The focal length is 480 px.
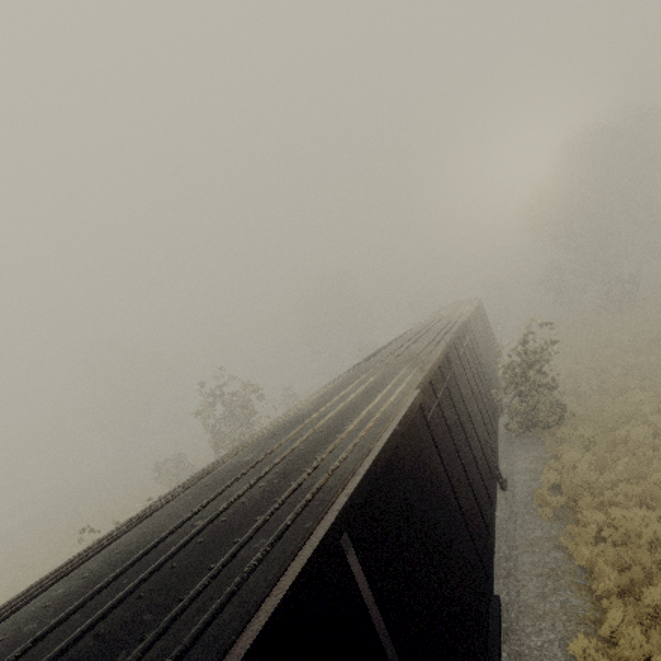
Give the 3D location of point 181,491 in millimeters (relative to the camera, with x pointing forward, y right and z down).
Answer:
(5293, -1672, 1832)

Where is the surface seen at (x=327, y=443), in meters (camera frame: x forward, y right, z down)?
(5.47, -0.03, 1.33)

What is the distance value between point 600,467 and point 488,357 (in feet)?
25.2

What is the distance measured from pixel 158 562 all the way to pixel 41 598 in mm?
1028

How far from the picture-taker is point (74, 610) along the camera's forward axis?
2976mm

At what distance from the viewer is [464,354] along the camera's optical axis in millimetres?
14221

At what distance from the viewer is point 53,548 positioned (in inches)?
1185

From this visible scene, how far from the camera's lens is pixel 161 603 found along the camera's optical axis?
2.85 meters

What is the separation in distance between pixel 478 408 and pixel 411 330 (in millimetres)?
5669

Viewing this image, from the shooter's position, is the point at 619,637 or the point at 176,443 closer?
the point at 619,637

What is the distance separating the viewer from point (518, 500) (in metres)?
12.9

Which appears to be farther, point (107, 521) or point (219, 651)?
point (107, 521)

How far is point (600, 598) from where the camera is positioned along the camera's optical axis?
873 centimetres

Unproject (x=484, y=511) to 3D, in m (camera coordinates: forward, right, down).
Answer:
(9.10, 3.00, 3.56)

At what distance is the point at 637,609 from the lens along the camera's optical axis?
8070mm

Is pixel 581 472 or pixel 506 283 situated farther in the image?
pixel 506 283

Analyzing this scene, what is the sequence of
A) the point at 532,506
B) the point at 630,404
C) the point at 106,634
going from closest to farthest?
the point at 106,634 → the point at 532,506 → the point at 630,404

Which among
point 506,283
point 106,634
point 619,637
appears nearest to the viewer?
point 106,634

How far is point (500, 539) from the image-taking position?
1112cm
